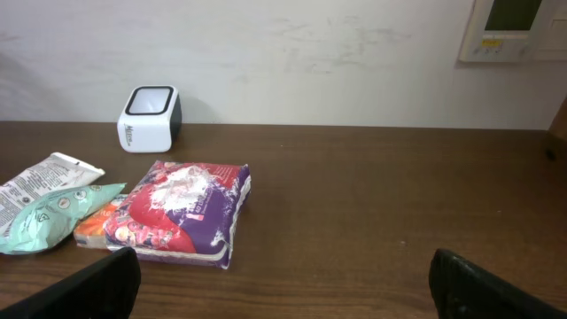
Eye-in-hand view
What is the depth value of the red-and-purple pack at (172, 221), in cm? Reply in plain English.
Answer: In this image, the depth of the red-and-purple pack at (172, 221) is roughly 27.4 centimeters.
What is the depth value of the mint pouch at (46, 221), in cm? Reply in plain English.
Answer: In this image, the depth of the mint pouch at (46, 221) is roughly 28.8 centimeters.
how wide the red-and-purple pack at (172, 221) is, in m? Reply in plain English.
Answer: The red-and-purple pack at (172, 221) measures 0.119 meters across.
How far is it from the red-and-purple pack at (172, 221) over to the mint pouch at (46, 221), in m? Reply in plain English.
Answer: The vector from the red-and-purple pack at (172, 221) to the mint pouch at (46, 221) has a length of 0.134 meters.
